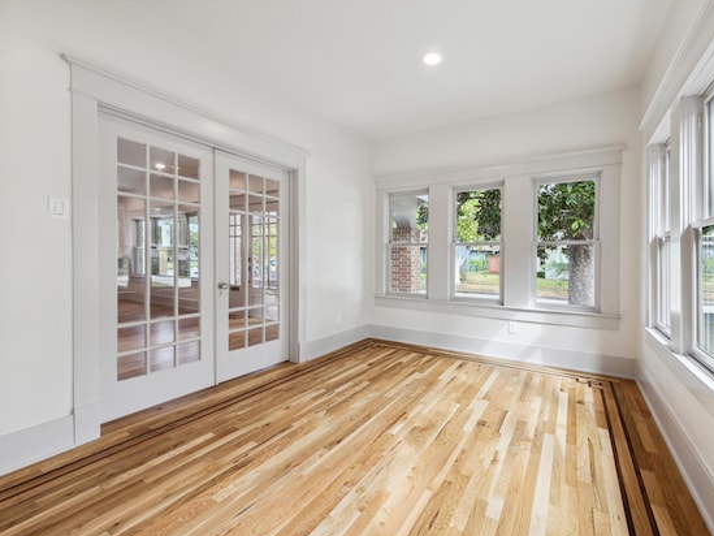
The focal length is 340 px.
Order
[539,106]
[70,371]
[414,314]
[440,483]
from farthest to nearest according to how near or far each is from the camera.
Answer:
1. [414,314]
2. [539,106]
3. [70,371]
4. [440,483]

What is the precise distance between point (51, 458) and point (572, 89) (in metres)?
5.12

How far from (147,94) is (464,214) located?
11.5 ft

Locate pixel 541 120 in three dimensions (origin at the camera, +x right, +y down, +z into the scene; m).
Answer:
(2.10, -1.67, 3.70)

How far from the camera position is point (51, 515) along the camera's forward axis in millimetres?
1674

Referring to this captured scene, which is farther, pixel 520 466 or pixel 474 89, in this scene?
pixel 474 89

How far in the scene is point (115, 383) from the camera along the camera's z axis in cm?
254

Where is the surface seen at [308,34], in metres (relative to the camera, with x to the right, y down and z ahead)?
(-0.36, -1.82, 2.65)

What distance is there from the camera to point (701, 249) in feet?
6.48

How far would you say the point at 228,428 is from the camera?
96.3 inches

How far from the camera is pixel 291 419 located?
2559 mm

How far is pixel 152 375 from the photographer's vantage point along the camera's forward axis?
2.77 m

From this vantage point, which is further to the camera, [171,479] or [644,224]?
[644,224]

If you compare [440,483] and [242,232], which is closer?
[440,483]

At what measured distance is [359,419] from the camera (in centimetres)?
255

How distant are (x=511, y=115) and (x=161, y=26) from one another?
351cm

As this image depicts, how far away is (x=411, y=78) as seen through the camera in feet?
10.7

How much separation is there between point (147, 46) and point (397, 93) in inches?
87.2

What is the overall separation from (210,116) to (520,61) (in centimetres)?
276

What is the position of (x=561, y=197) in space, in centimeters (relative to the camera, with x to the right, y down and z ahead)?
(234, -81, 374)

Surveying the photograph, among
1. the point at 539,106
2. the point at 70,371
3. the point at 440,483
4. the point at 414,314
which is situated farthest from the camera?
the point at 414,314

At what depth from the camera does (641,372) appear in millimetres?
2999

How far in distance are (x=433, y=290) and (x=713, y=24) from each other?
3400 millimetres
